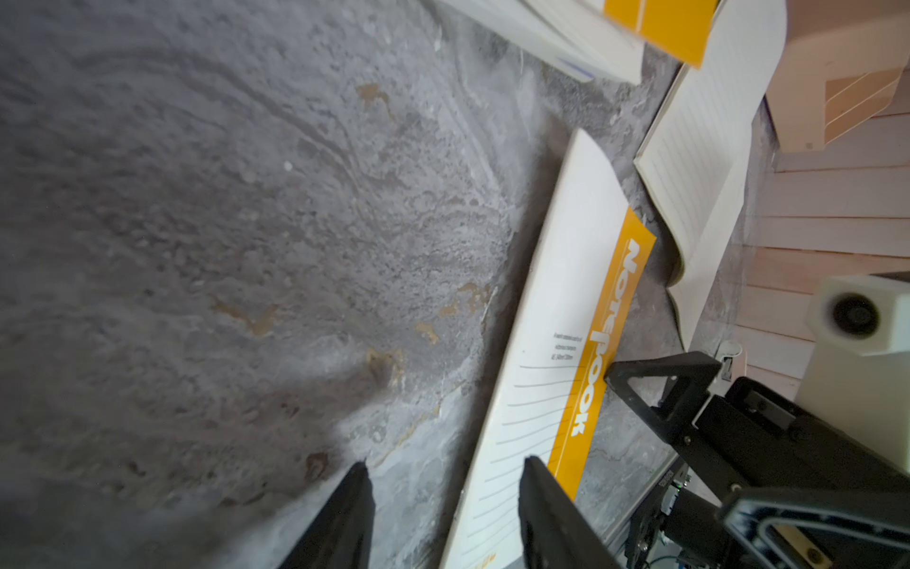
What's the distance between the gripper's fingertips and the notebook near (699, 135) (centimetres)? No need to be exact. about 26 cm
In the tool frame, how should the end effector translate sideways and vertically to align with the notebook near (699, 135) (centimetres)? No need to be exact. right 17 cm; up 8 cm
